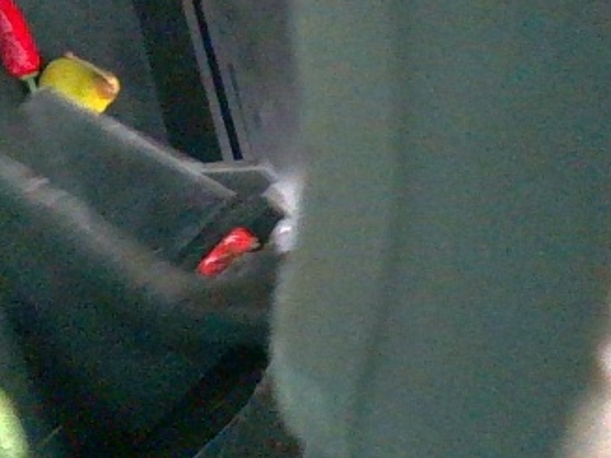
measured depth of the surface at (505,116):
8 cm
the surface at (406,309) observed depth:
9 cm
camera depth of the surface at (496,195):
8 cm
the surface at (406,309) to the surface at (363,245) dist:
1 cm
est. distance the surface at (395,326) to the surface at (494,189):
2 cm
